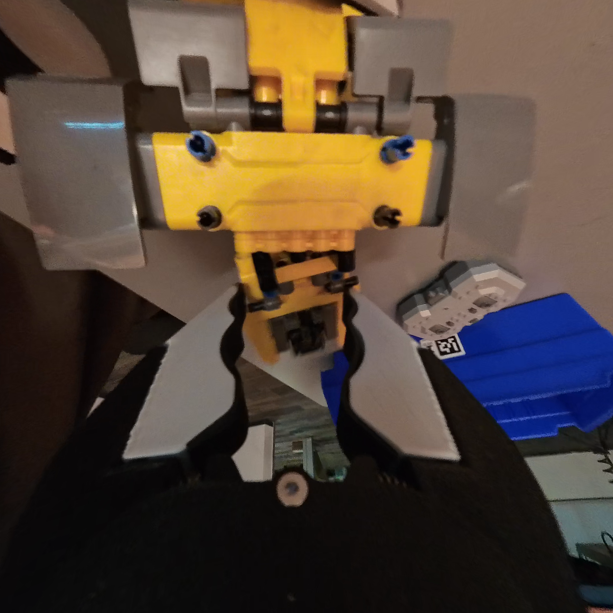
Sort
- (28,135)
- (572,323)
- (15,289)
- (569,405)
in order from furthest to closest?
(569,405) → (572,323) → (15,289) → (28,135)

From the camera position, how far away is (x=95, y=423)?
6.5 cm

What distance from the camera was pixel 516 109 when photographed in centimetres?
7.7

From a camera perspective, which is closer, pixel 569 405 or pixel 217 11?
pixel 217 11

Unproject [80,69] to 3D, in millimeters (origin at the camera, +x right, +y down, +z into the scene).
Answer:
(-72, -75, 88)

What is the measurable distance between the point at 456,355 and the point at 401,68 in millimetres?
303

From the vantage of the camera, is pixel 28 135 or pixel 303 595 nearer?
pixel 303 595

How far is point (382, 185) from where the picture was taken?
0.08 meters

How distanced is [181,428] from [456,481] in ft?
0.20

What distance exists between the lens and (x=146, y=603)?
0.124 ft

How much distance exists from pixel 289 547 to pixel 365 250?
0.23m

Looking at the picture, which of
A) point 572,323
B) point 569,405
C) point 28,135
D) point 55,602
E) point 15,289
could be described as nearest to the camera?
point 55,602

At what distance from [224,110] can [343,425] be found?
8.6cm

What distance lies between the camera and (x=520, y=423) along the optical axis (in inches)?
16.21

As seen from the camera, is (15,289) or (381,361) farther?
(15,289)

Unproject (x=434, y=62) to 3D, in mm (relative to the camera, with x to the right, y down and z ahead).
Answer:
(31, -60, 71)

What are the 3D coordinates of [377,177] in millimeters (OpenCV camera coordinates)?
(20, -36, 79)

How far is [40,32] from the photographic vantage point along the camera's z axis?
3.16 inches

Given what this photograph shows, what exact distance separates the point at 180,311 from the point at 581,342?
397 millimetres

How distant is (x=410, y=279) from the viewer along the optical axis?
0.28 m

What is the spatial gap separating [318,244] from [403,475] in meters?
0.07

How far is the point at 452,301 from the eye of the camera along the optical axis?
0.25m

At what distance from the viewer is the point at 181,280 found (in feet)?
0.86
